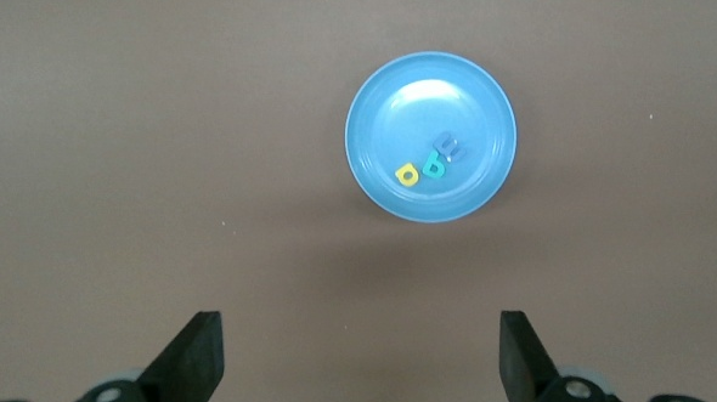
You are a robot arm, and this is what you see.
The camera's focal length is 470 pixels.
Along the approach direction, how far is the blue plate at (430, 125) past the fingertips, in cm?
Answer:
40.4 cm.
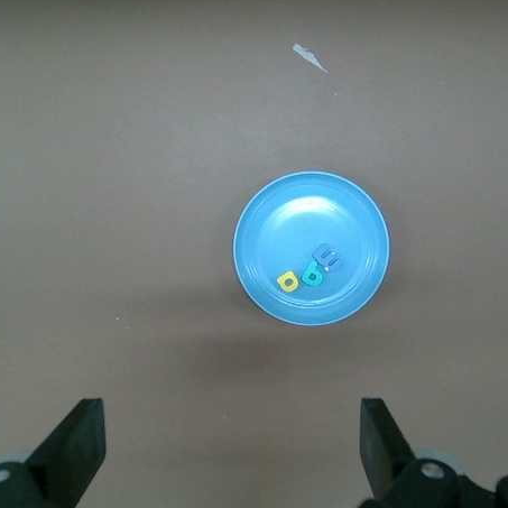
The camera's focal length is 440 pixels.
Along the approach direction, how far is the blue plate at (311, 243) past the fingertips, in cm?
Answer:
41.2 cm.
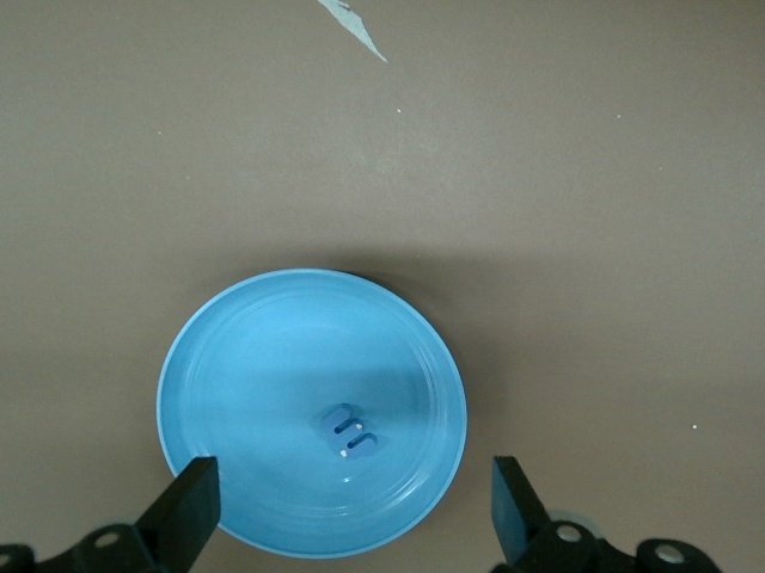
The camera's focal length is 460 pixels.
Along the approach direction, how far is the blue plate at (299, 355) past the fingertips, in cm?
Answer:
14.5 cm.
